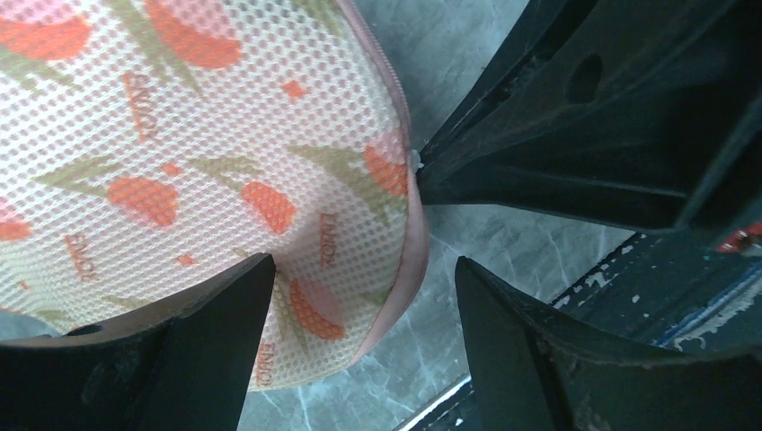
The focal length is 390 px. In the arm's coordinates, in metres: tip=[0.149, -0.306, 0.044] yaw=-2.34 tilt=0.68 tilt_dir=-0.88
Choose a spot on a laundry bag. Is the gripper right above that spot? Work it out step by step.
Laundry bag: pixel (205, 145)
Spot straight below the gripper: (363, 263)
Offset right in the picture ≈ -0.054 m
Offset up in the picture ≈ 0.044 m
Picture right, in the arm's axes = (cos(yaw), sin(yaw)) = (cos(-2.34), sin(-2.34)) = (-0.696, -0.718)
Picture up, in the arm's axes = (-sin(yaw), cos(yaw)) = (0.718, -0.696)
Move = offset right × picture right + offset up × picture up = -0.054 × (-0.696, -0.718) + 0.044 × (0.718, -0.696) = (0.069, 0.008) m
Goal = tip + move = (0.149, -0.306) + (0.069, 0.008) = (0.218, -0.298) m
Distance to move = √(0.069² + 0.008²) = 0.069 m
Lined up (within 0.02 m)? 0.069 ≥ 0.02, so no
